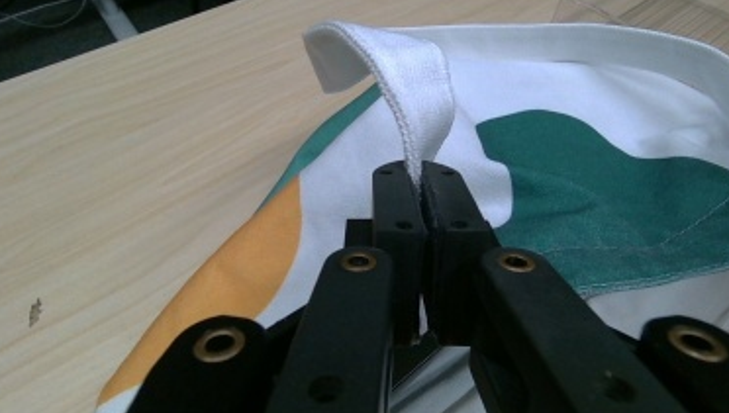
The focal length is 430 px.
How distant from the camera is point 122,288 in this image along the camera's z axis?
251 mm

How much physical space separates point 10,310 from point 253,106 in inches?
7.80

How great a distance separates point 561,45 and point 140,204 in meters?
0.28

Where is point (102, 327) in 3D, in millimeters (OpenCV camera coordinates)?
(-142, 66, 238)

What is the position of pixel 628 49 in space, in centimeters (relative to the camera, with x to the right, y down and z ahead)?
(15.2, -9.1, 23.6)

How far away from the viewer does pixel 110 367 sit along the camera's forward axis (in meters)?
0.23

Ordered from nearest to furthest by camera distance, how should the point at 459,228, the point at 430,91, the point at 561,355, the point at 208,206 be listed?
the point at 561,355 < the point at 459,228 < the point at 430,91 < the point at 208,206

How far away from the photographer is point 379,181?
110mm

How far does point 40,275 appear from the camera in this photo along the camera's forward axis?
0.26 metres

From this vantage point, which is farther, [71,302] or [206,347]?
[71,302]

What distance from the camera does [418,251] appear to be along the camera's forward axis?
0.08 metres

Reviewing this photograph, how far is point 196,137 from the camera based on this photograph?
31.9 centimetres

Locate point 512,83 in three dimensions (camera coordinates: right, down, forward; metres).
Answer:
(0.085, -0.071, 0.238)

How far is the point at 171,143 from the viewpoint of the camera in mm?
315

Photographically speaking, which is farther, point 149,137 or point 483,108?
point 149,137

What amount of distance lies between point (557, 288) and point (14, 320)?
285 millimetres

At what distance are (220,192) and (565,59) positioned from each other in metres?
0.23

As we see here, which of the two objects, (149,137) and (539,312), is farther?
(149,137)

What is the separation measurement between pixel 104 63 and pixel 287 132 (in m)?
0.18

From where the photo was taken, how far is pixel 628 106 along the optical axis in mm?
232

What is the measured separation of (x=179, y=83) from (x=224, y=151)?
0.09 metres

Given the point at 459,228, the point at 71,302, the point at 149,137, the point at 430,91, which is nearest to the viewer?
the point at 459,228

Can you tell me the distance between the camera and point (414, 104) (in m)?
0.12
